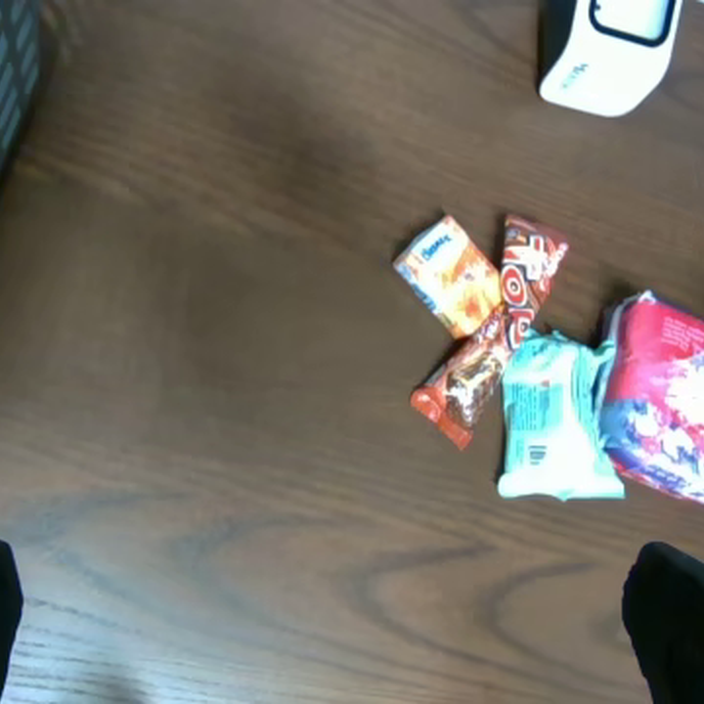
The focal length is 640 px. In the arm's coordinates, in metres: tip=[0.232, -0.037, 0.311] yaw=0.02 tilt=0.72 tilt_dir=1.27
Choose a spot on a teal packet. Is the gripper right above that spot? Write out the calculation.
Teal packet: at (558, 466)
Where the gripper would land: (182, 514)
Gap right in the image ≈ 0.247 m
Gap up in the image ≈ 0.033 m
Image right, in the arm's axes = (cos(yaw), sin(yaw)) = (cos(0.02), sin(0.02)) = (1.000, 0.020)
Image up, in the arm's axes = (-sin(yaw), cos(yaw)) = (-0.020, 1.000)
Move = gap right * image right + gap up * image up = 0.247 * (1.000, 0.020) + 0.033 * (-0.020, 1.000) = (0.246, 0.038) m
Target = tip + move = (0.232, -0.037) + (0.246, 0.038) = (0.478, 0.001) m
Length of the move = sqrt(0.246^2 + 0.038^2) = 0.249 m
Lined up (within 0.02 m)? 0.249 >= 0.02, so no
